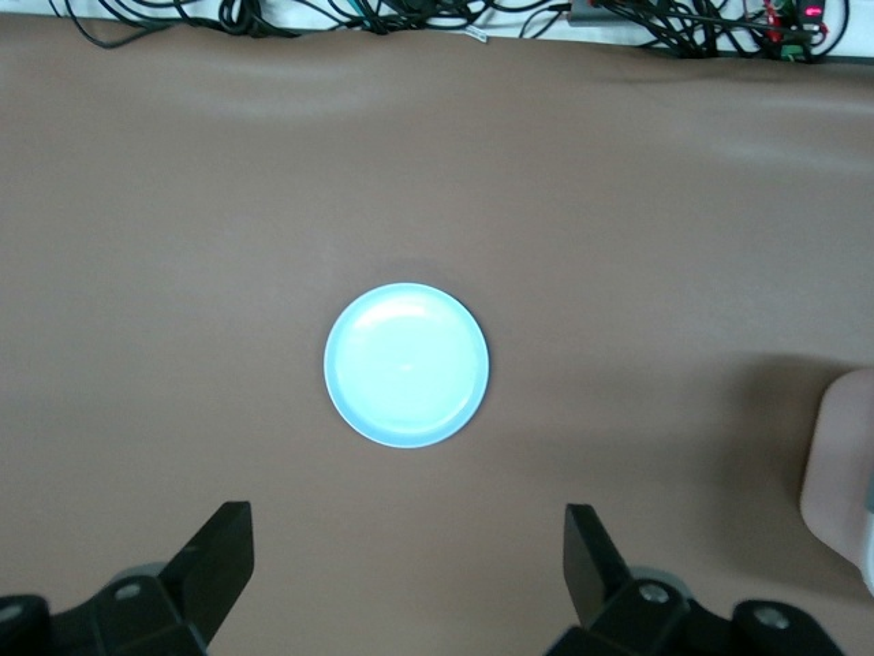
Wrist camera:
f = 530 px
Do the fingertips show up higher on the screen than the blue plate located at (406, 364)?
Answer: No.
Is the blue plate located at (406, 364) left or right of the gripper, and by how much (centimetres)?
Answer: Should be 3 cm left.
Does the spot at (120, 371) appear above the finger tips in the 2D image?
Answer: Yes.
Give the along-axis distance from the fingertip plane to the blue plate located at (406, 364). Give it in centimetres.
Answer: About 45 cm.
